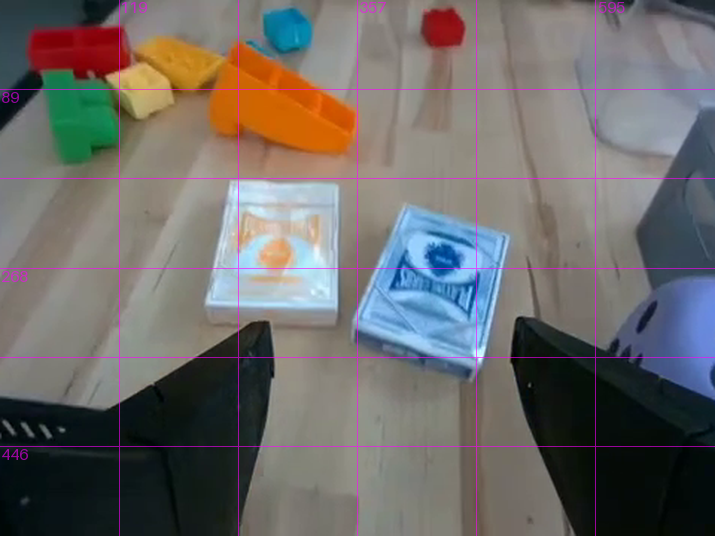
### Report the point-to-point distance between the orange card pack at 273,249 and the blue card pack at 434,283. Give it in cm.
8.9

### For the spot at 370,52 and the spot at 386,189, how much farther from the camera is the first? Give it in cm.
11.0

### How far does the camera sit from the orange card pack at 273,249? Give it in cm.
26.7

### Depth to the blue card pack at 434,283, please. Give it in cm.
25.9

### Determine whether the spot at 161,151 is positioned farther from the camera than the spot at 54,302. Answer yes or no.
yes

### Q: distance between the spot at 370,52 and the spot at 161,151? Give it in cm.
21.2

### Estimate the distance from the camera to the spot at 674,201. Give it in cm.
27.7

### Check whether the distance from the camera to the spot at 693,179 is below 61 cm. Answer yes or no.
yes

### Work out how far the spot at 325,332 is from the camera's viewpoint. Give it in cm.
25.8

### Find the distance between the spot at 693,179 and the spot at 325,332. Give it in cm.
21.6

